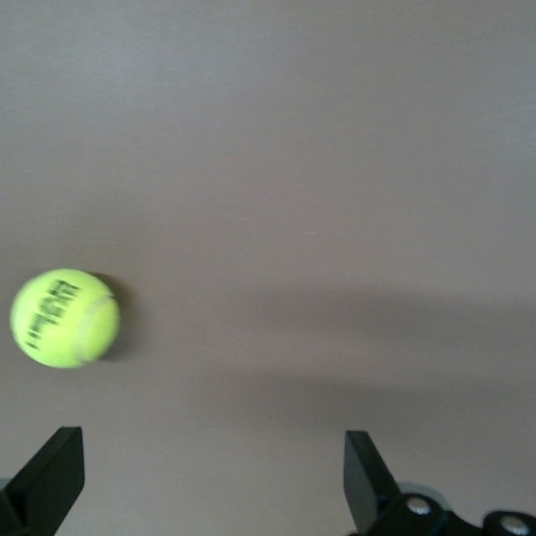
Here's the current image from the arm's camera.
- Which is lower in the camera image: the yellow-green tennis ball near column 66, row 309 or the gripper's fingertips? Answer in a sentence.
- In the camera image, the gripper's fingertips appear lower than the yellow-green tennis ball near column 66, row 309.
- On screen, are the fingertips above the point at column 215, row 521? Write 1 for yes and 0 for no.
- 1.
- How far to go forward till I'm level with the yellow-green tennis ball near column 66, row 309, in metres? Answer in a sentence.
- In the gripper's forward direction, the gap from the tips to the yellow-green tennis ball near column 66, row 309 measures 0.118 metres.
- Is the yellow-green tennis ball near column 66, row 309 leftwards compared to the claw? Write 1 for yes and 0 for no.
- 1
